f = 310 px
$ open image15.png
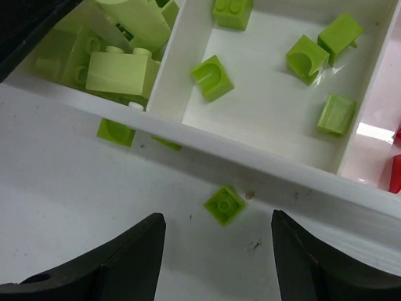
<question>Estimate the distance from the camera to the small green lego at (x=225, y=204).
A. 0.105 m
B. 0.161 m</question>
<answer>B. 0.161 m</answer>
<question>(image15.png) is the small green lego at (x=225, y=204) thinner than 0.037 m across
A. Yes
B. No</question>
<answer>A. Yes</answer>
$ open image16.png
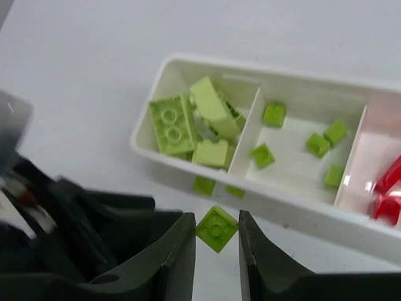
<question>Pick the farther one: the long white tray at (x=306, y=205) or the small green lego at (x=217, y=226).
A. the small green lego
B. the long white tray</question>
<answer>B. the long white tray</answer>
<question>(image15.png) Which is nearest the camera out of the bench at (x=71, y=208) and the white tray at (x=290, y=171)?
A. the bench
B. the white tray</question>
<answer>B. the white tray</answer>
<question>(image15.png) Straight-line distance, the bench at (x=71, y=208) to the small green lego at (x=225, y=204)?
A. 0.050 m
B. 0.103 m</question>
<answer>B. 0.103 m</answer>
